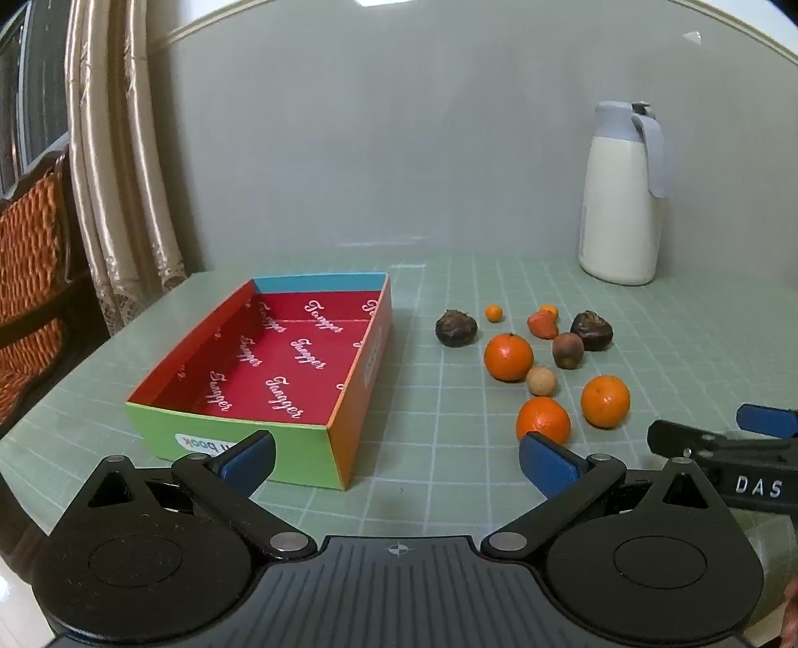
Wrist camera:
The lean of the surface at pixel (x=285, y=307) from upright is 3°.
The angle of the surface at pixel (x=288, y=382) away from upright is 90°.
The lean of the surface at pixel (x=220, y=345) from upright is 4°.
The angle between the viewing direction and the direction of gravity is 62°.
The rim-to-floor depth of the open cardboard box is 5.6 centimetres.
